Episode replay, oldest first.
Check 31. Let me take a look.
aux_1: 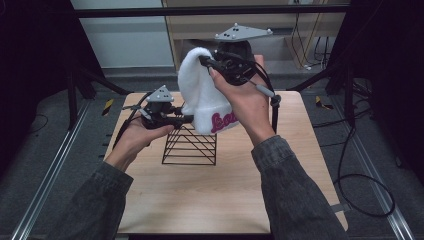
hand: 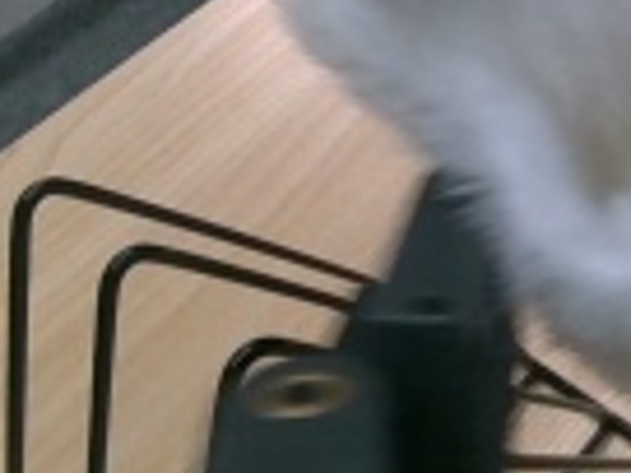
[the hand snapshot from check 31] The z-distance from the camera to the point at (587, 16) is 10.4cm.
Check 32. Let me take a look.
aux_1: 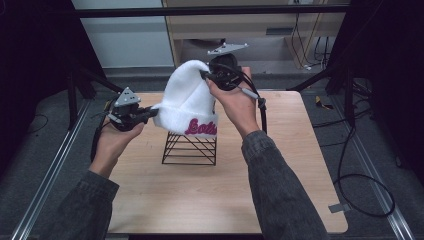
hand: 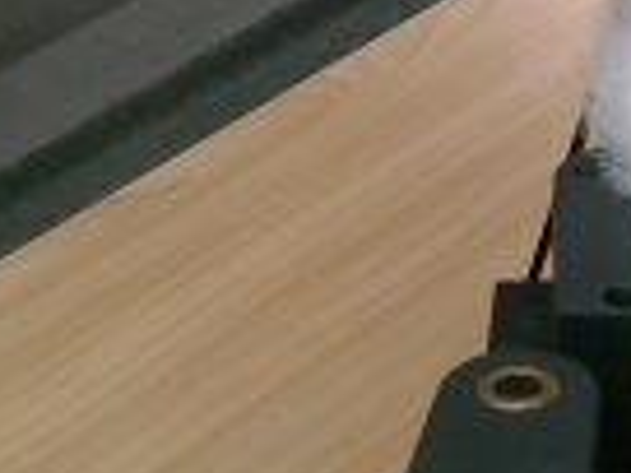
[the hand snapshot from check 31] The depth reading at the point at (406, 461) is 7.9cm.
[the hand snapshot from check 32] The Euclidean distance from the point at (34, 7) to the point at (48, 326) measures 131.7cm.
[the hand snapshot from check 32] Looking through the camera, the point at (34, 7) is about 164.7cm away.
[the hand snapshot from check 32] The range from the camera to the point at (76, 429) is 39.0cm.
